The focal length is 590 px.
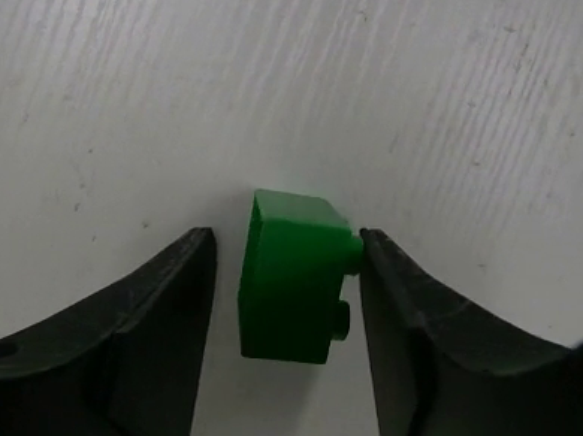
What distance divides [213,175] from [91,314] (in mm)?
63

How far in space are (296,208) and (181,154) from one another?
33mm

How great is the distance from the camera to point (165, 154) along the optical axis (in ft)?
0.477

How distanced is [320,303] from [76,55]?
0.081 metres

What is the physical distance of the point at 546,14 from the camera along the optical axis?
0.485ft

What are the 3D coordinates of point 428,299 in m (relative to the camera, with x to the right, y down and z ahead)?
(0.022, 0.013, 0.095)

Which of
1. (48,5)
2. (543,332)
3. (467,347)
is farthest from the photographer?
(543,332)

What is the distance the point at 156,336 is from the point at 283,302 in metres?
0.033

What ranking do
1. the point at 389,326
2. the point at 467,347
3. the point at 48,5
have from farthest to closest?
the point at 48,5
the point at 389,326
the point at 467,347

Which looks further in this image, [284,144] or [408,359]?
[284,144]

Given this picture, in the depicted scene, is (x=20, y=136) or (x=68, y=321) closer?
(x=68, y=321)

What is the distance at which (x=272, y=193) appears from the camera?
5.78 inches

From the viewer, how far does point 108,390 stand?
79 mm

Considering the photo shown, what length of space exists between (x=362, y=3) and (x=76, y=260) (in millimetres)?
96

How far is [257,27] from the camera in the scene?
140mm

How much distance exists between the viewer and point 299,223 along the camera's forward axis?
12.3cm

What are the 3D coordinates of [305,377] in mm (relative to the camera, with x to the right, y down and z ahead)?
(4, 44, 165)

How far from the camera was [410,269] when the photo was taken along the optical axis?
0.111 m

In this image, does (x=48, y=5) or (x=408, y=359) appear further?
(x=48, y=5)

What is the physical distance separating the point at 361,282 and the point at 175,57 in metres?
0.071

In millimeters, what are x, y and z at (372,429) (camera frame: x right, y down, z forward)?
(23, 60, 172)

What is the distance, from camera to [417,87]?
14.9 cm

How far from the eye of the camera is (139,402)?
0.302 ft
